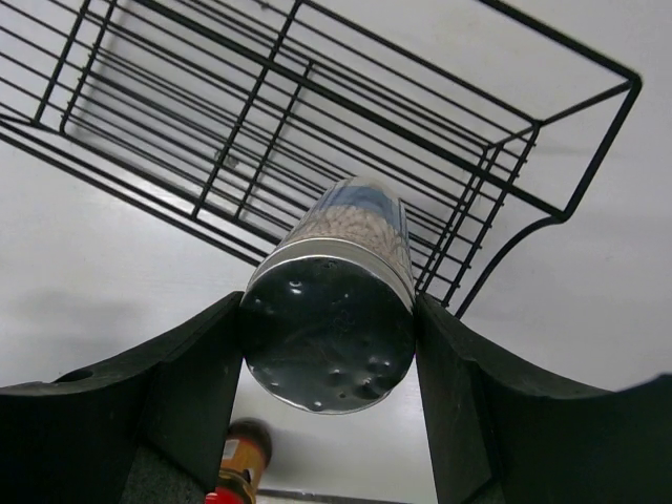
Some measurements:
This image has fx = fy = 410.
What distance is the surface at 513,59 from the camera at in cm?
44.4 centimetres.

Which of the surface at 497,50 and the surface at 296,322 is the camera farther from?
The surface at 497,50.

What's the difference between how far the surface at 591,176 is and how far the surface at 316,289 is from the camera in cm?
9.3 centimetres.

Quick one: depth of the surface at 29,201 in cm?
46.0 centimetres.

